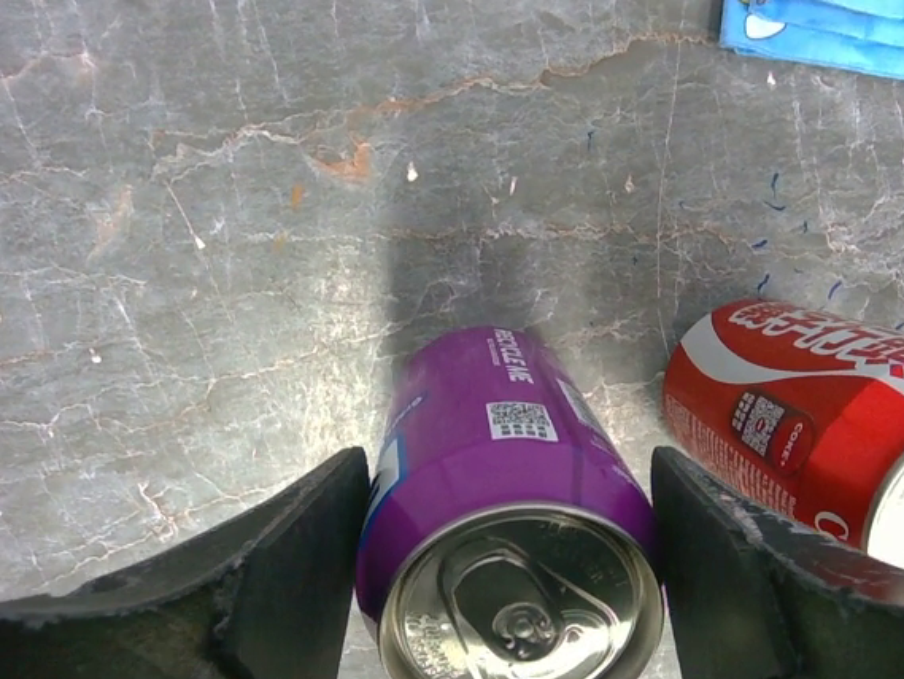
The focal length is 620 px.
Find the left/right offset of the red can at pixel 874,433 relative to the tips of the gripper. -> 7.3cm to the right.
The purple can at pixel 510,597 is how far from the camera? -> 11.3cm.
Tell me the distance from the viewpoint to the red can at pixel 874,433. -> 12.2cm.
